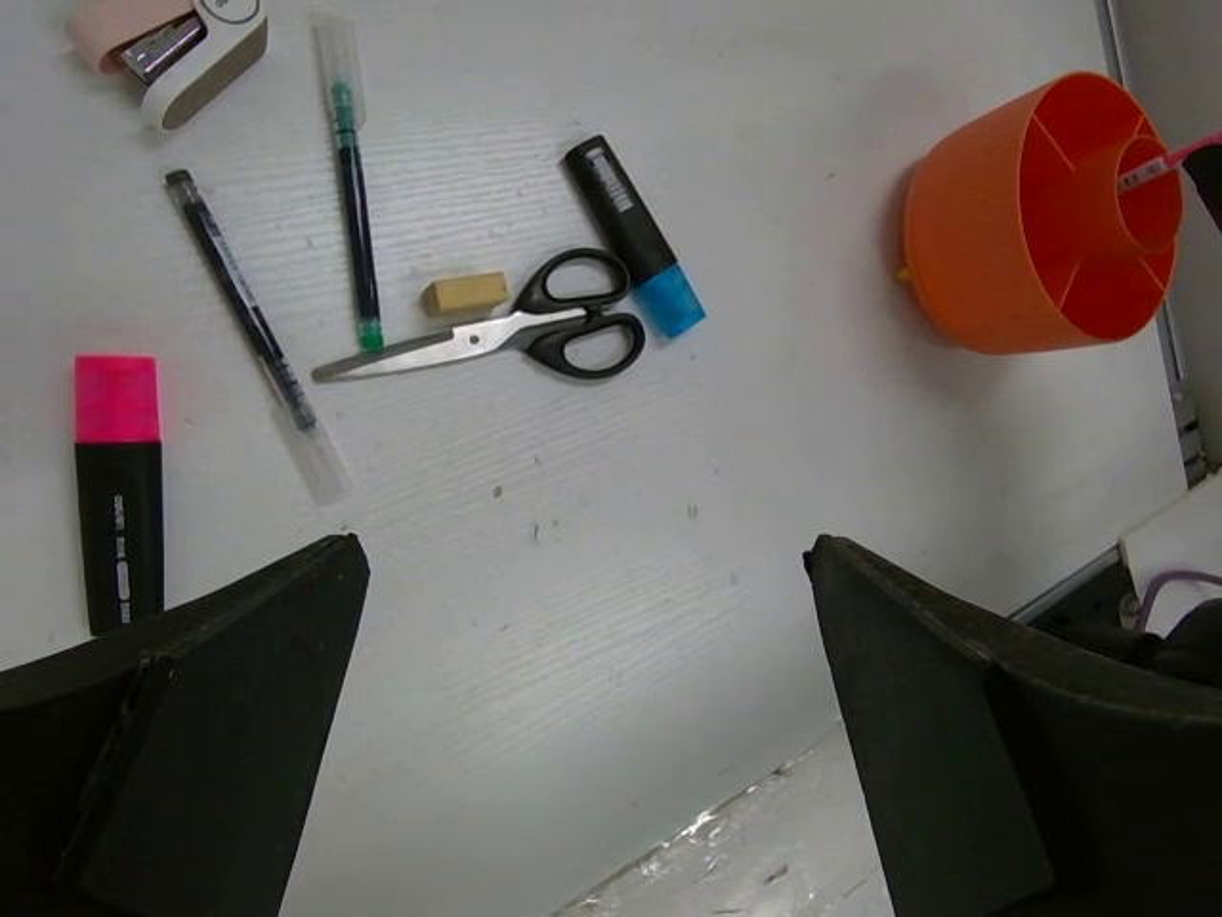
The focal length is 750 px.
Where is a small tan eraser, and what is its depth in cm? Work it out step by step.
Position in the image: (464, 295)
Edge pixels: (425, 300), (506, 289)
Size in the image = √((506 - 425)² + (300 - 289)²) = 82 px
Real size ≈ 3.6 cm
Depth = focal length · real size / size in the image = 750 · 3.6 / 82 = 32.9 cm
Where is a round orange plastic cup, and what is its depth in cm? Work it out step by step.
Position in the image: (1033, 256)
Edge pixels: (988, 115), (1101, 343)
Size in the image = √((1101 - 988)² + (343 - 115)²) = 254 px
Real size ≈ 14.8 cm
Depth = focal length · real size / size in the image = 750 · 14.8 / 254 = 43.7 cm
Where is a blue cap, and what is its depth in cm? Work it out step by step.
Position in the image: (669, 297)
Edge pixels: (656, 278), (686, 328)
Size in the image = √((686 - 656)² + (328 - 278)²) = 58 px
Real size ≈ 3.0 cm
Depth = focal length · real size / size in the image = 750 · 3.0 / 58 = 38.8 cm
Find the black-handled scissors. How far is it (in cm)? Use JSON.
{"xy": [545, 323], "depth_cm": 35.8}
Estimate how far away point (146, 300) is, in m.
0.289
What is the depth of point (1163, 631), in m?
0.599
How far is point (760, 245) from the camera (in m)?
0.421
